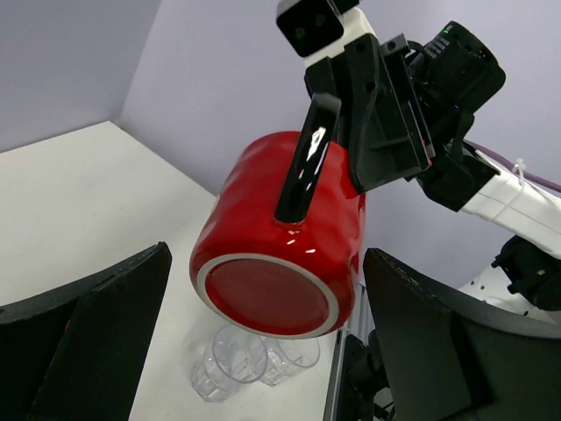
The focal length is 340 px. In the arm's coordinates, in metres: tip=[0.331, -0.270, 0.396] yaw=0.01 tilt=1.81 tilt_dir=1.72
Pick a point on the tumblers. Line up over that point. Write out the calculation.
Tumblers: at (229, 360)
Where the gripper would land: (265, 253)
Offset right in the picture: about 0.136 m, after correcting for the viewing angle (in raw pixels, the point is left of the landing spot)
Offset up in the picture: about 0.192 m, after correcting for the viewing angle (in raw pixels, the point is below the landing spot)
Picture right, in the arm's axes = (cos(yaw), sin(yaw)) = (cos(0.01), sin(0.01)) = (1.000, 0.010)
Picture up, in the arm's axes = (-sin(yaw), cos(yaw)) = (-0.010, 1.000)
Move = offset right * picture right + offset up * picture up = 0.136 * (1.000, 0.010) + 0.192 * (-0.010, 1.000) = (0.134, 0.193) m
Goal = tip + move = (0.331, -0.270) + (0.134, 0.193) = (0.465, -0.077) m
Length of the move = sqrt(0.134^2 + 0.193^2) = 0.235 m
Lined up to begin with (within 0.02 m)? 0.235 >= 0.02, so no
